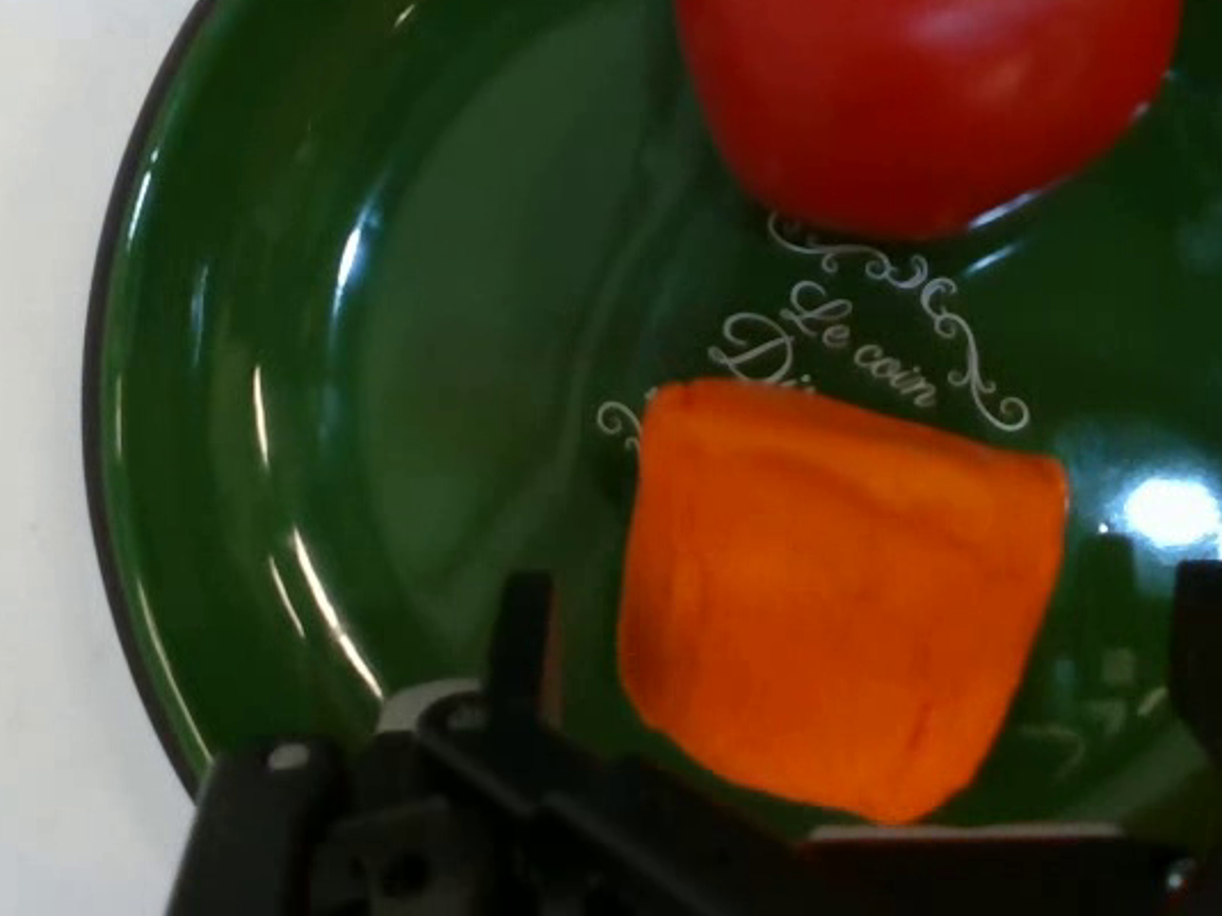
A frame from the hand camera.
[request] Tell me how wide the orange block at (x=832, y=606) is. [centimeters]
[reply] 5.5
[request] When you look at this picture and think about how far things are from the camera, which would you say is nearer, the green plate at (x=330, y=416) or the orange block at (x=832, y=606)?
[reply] orange block
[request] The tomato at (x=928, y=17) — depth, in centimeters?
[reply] 17.5
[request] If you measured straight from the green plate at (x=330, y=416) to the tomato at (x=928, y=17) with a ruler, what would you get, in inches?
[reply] 5.0
